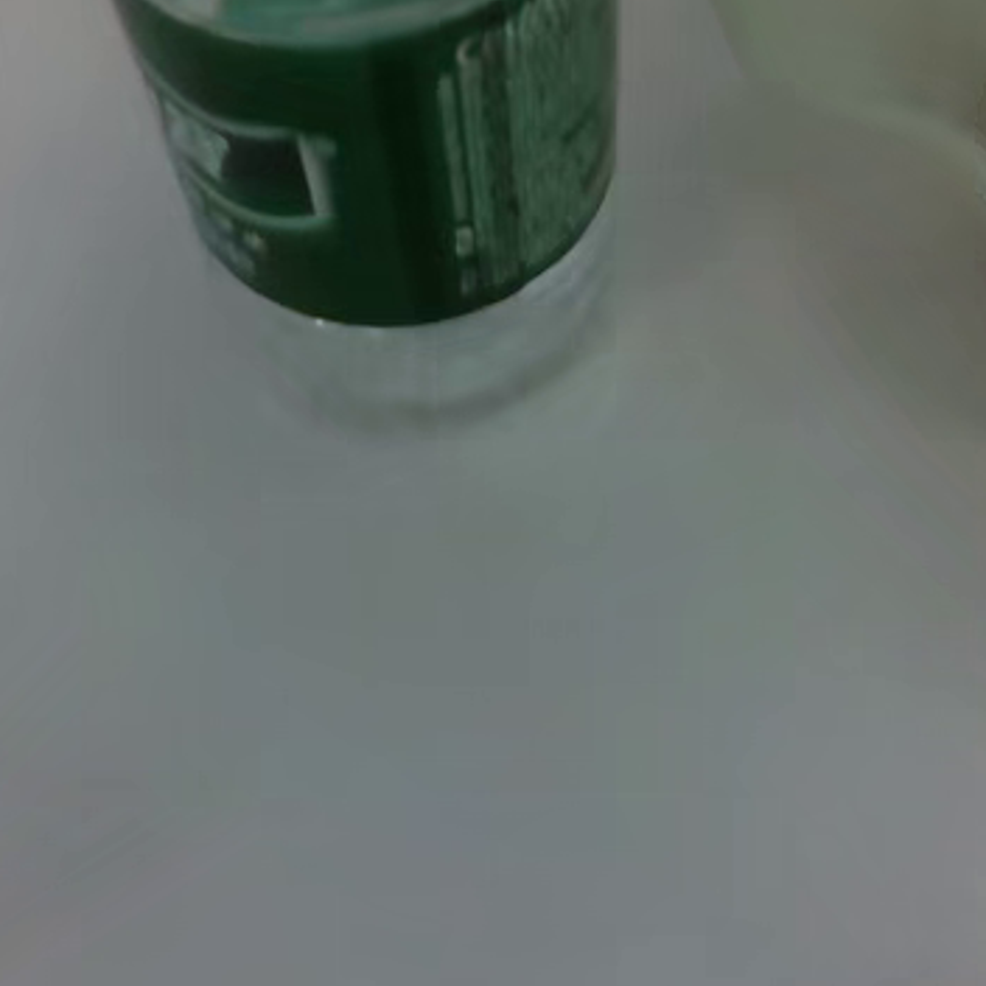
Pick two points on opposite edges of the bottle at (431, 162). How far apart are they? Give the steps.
Actual size ≈ 5.6 cm
Opposite edges: (172, 162), (614, 162)
Size in pixels = 614 − 172 = 442 px
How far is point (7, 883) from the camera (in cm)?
22.7
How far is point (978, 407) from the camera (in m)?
0.244
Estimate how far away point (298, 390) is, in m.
0.252
